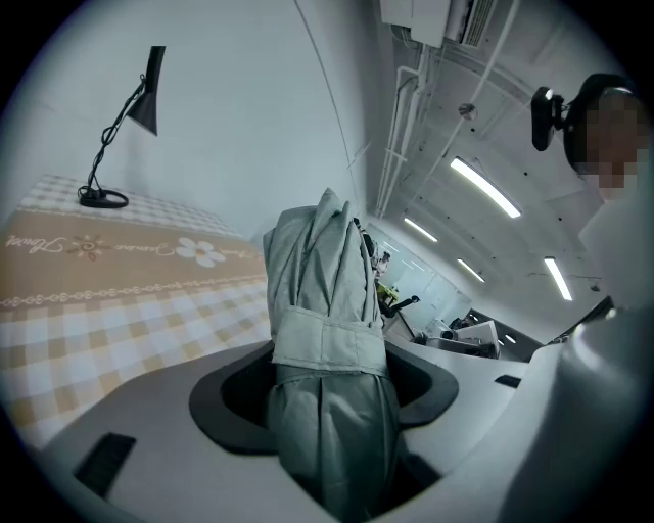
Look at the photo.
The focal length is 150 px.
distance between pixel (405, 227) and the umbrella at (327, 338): 5.61 meters
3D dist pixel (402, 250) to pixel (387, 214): 1.36 meters
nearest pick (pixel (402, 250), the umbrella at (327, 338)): The umbrella at (327, 338)
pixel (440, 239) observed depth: 4.47 meters
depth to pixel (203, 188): 0.76 meters
